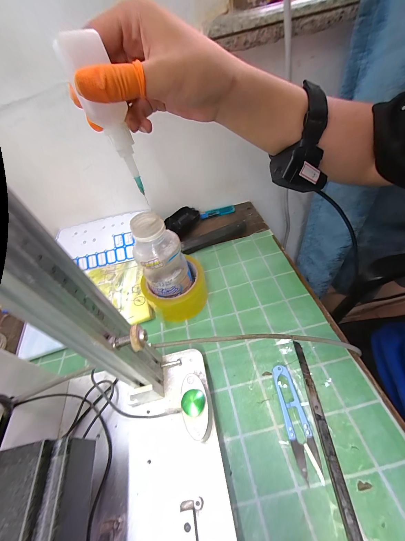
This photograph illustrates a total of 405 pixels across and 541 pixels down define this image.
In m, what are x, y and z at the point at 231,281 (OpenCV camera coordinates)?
(0.049, 0.018, 0.371)

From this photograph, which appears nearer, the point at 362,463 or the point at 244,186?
the point at 362,463

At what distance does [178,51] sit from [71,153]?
0.298 meters

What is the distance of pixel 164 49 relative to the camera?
6.76 inches

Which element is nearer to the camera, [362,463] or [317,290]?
[362,463]

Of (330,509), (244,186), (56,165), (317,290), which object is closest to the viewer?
(330,509)

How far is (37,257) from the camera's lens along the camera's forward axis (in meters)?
0.109

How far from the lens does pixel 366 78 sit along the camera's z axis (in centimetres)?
32.0

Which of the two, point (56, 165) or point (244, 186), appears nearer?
point (56, 165)

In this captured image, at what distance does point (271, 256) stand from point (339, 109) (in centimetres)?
21.6

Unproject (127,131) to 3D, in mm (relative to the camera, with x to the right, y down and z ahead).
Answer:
(-66, -122, 194)

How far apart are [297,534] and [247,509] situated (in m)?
0.042

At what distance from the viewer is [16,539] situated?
0.124 metres

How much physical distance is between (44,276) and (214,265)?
30.6 cm

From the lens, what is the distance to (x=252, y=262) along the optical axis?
392 millimetres

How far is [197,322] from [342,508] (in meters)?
0.231

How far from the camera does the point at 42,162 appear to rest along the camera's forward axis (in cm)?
38.8

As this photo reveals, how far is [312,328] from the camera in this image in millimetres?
300

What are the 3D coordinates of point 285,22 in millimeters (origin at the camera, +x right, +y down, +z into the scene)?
(104, -312, 277)

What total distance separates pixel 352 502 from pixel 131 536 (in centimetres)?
19.4

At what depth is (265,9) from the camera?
0.277m

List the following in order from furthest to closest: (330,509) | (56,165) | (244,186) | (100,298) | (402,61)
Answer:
1. (244,186)
2. (56,165)
3. (402,61)
4. (330,509)
5. (100,298)

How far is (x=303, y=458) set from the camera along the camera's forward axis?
216mm
